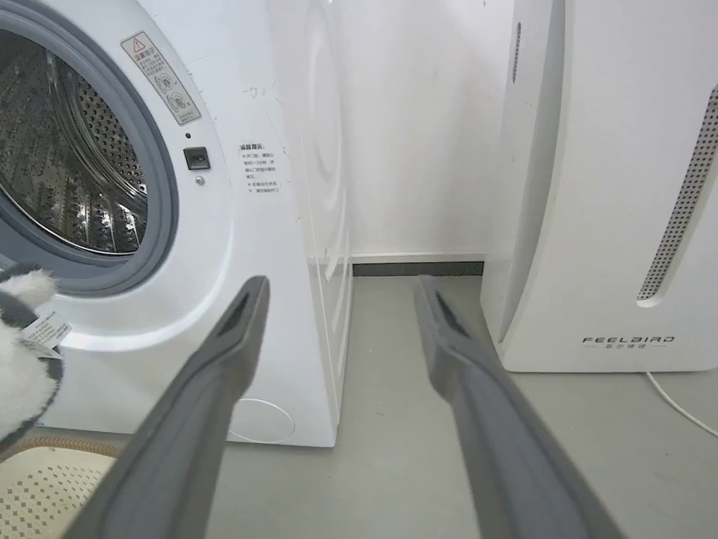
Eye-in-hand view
distance from camera to the basket = 46.1 cm.
farther from viewpoint the point at (x=473, y=150) vs the point at (x=399, y=424) = The point at (x=473, y=150).
the point at (x=321, y=480) camera range = 56.3 cm.
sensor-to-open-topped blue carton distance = Not in view.
